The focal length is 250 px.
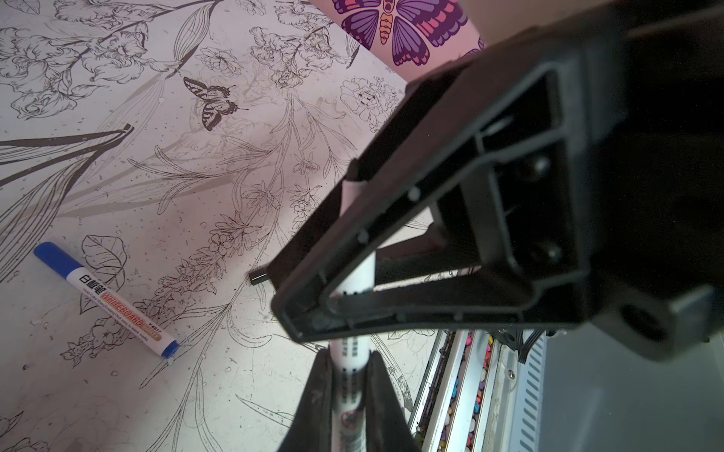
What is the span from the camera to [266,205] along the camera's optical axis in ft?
1.009

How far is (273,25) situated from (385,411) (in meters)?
0.575

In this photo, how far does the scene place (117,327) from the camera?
0.698 feet

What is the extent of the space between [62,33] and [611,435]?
847mm

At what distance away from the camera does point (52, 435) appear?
176 mm

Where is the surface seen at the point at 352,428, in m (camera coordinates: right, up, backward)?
(0.001, -0.050, -0.065)

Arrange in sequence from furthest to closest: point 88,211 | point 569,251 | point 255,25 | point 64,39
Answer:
point 255,25 > point 64,39 > point 88,211 > point 569,251

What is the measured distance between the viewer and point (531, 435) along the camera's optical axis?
0.963 feet

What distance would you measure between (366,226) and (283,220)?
25.9 cm

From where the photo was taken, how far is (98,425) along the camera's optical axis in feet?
0.607

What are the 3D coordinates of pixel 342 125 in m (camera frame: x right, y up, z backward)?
(-0.009, 0.146, -0.417)

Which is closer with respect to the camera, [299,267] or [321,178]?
[299,267]

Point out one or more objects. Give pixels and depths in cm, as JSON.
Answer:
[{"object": "held pen", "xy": [350, 354], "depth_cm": 8.3}]

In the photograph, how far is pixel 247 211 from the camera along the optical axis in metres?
0.295

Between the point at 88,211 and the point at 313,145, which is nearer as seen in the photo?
the point at 88,211

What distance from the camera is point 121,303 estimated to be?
20.9cm

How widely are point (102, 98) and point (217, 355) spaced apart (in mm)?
303

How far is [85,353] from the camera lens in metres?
0.199
